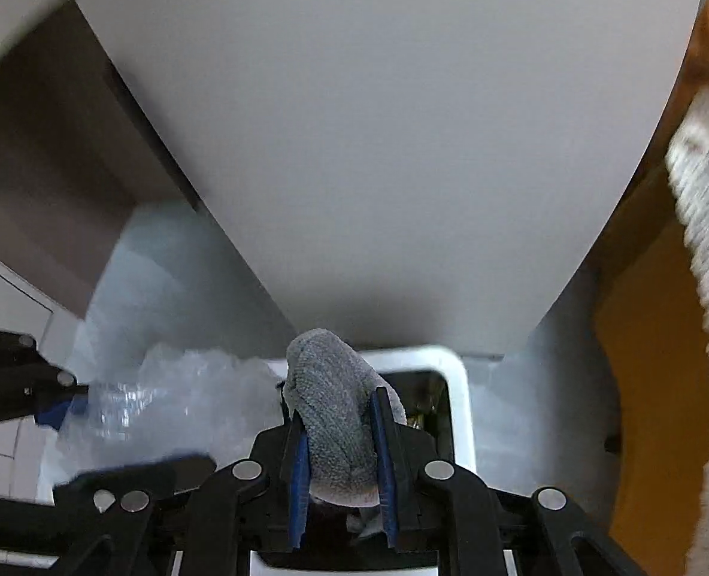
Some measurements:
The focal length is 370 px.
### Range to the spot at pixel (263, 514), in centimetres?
6.3 cm

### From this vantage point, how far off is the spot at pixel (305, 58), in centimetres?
16.7 cm

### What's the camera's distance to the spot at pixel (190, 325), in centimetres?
70.5 cm

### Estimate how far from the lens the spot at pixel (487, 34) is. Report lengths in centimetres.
13.7 cm

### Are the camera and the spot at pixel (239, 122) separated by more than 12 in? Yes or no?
no

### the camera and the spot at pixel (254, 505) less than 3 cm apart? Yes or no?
no

